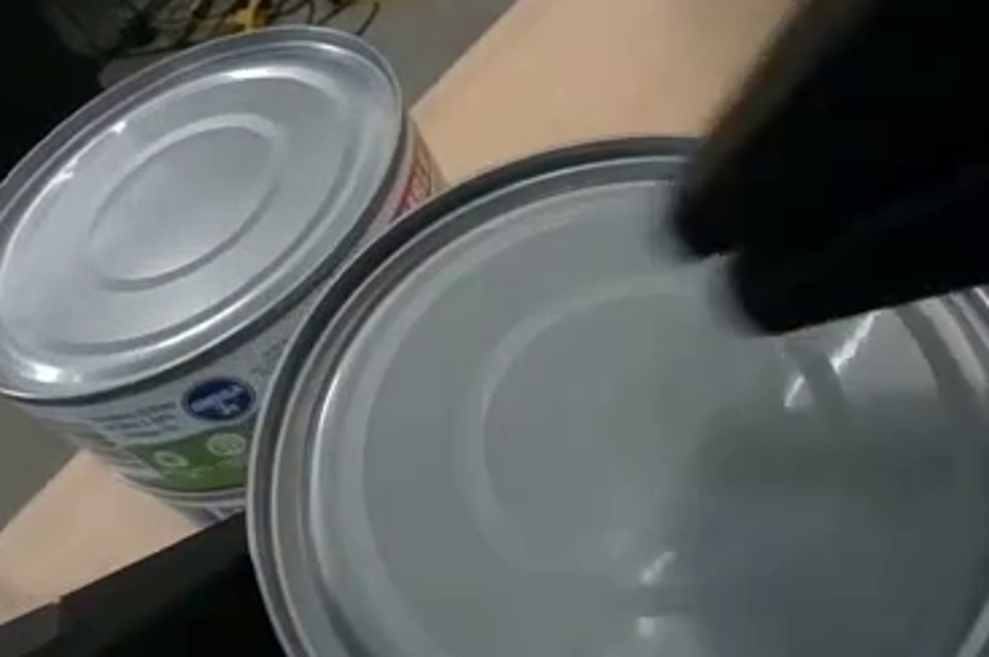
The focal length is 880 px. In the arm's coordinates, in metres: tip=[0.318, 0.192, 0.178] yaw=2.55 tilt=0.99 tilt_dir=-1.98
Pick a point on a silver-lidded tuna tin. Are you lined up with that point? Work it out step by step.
Silver-lidded tuna tin: pixel (666, 553)
Where the gripper would land if it went straight down: (656, 531)
Offset right in the picture: about 0.005 m
Offset up in the picture: about -0.013 m
Picture right, in the arm's axes = (cos(yaw), sin(yaw)) = (cos(2.55), sin(2.55)) = (-0.830, 0.558)
Picture up, in the arm's axes = (-sin(yaw), cos(yaw)) = (-0.558, -0.830)
Move = offset right * picture right + offset up * picture up = 0.005 * (-0.830, 0.558) + (-0.013) * (-0.558, -0.830) = (0.003, 0.014) m
Goal = tip + move = (0.318, 0.192) + (0.003, 0.014) = (0.321, 0.206) m
Length of the move = sqrt(0.003^2 + 0.014^2) = 0.014 m
Lined up (within 0.02 m)? 0.014 < 0.02, so yes
